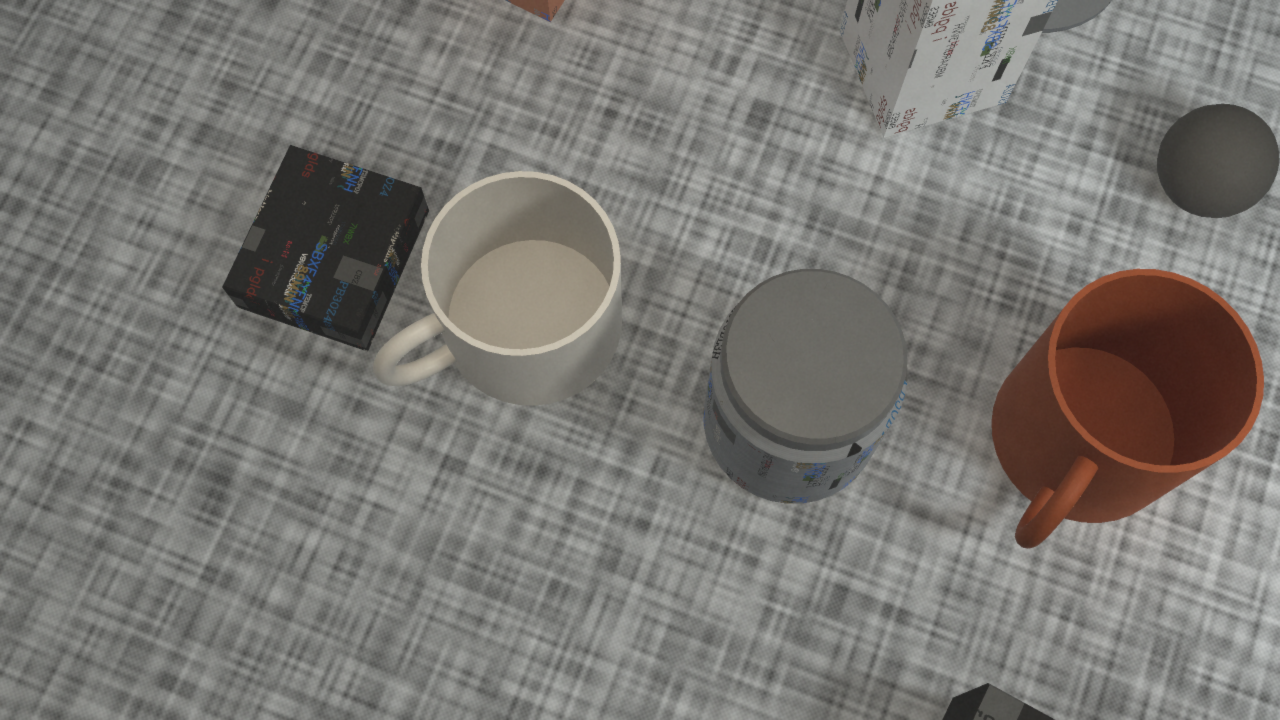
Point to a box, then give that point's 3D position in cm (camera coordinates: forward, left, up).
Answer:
(327,247), at (68.6, 15.3, 5.5)

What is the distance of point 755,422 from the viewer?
584mm

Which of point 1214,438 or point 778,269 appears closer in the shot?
point 1214,438

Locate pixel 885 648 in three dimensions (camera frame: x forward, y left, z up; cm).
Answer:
(65.4, -11.4, -13.4)

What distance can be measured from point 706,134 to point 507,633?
0.911ft

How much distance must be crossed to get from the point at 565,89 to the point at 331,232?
150mm

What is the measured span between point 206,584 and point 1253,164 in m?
0.539

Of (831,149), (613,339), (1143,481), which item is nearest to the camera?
(1143,481)

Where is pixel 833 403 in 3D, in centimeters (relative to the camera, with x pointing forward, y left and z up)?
(58.4, -8.0, -1.8)

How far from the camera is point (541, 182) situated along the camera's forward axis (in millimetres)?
650

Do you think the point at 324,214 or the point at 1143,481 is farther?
the point at 324,214

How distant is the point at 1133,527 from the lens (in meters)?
0.673

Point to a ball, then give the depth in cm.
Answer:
[1218,160], 67.7 cm

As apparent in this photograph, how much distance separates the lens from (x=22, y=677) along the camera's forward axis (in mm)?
649

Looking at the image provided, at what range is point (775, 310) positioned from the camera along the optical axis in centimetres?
59.7

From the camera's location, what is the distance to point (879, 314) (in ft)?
1.956

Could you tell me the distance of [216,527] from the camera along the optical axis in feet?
2.204

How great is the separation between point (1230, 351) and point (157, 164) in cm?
53.3

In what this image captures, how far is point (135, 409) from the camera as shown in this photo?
69.0 centimetres
